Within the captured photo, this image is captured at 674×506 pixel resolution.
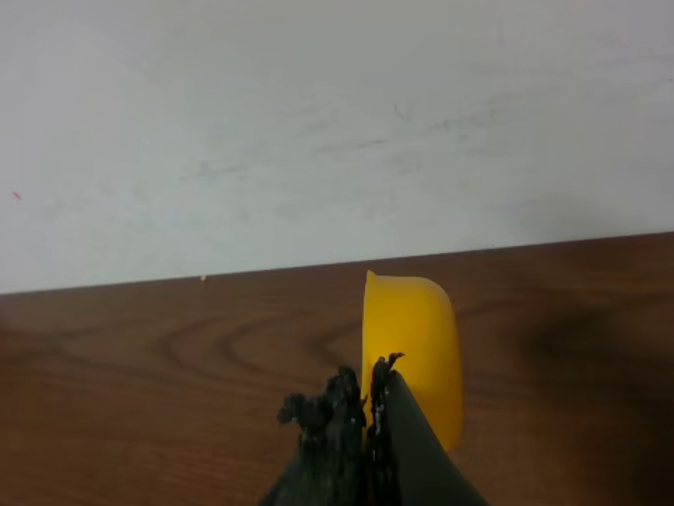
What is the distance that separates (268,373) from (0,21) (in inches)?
15.14

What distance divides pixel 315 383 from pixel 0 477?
0.349 metres

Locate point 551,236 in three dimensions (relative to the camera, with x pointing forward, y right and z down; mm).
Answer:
(411, 198, -15)

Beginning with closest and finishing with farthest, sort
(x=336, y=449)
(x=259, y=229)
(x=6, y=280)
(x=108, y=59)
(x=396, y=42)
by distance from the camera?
(x=336, y=449) → (x=396, y=42) → (x=108, y=59) → (x=259, y=229) → (x=6, y=280)

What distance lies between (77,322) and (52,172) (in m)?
0.217

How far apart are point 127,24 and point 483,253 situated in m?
0.368

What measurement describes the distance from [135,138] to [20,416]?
351 mm

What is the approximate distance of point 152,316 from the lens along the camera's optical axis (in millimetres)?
570

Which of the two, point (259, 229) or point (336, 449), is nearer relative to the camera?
point (336, 449)

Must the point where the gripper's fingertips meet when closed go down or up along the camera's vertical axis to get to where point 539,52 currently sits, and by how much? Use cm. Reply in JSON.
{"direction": "up", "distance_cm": 17.1}

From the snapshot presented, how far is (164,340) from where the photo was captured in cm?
52.8

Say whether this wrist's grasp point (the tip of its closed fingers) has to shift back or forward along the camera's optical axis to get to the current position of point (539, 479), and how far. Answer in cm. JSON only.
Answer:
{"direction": "forward", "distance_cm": 19.3}

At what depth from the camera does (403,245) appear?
1.514 feet

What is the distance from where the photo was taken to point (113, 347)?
0.555 meters

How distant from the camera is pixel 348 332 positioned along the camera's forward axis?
0.434 m

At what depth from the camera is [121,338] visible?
0.565m

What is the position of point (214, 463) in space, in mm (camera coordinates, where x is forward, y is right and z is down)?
(390, -104, 178)

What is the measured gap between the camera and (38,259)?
65.3cm

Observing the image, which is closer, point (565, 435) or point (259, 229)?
point (565, 435)

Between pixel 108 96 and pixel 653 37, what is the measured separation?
1.423 feet

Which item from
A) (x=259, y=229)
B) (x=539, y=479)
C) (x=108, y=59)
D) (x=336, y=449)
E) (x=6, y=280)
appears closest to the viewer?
(x=336, y=449)

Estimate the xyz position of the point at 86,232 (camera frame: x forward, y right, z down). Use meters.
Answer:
(0.577, -0.312, -0.025)

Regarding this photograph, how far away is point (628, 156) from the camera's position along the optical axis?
13.37 inches

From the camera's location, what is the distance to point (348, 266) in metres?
0.498

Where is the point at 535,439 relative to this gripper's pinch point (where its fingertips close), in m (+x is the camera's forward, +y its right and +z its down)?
(0.211, 0.133, 0.093)

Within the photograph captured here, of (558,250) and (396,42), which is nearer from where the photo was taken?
(396,42)

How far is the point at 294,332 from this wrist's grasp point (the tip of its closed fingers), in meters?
0.372
